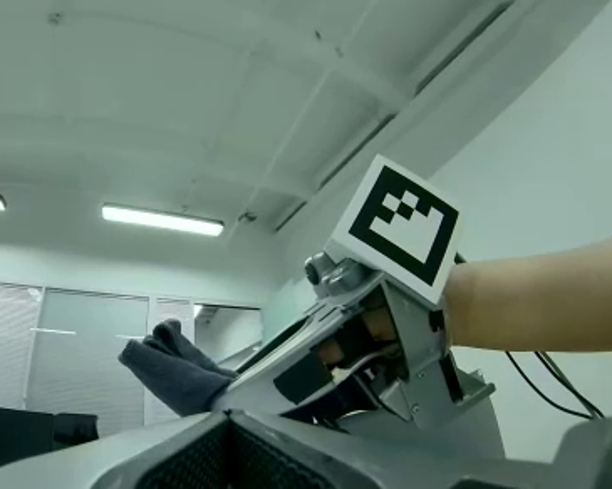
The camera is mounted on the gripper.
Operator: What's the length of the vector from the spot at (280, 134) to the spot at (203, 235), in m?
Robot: approx. 1.62 m
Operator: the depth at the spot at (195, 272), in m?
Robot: approx. 2.87 m
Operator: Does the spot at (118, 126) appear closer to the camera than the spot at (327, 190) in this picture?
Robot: yes
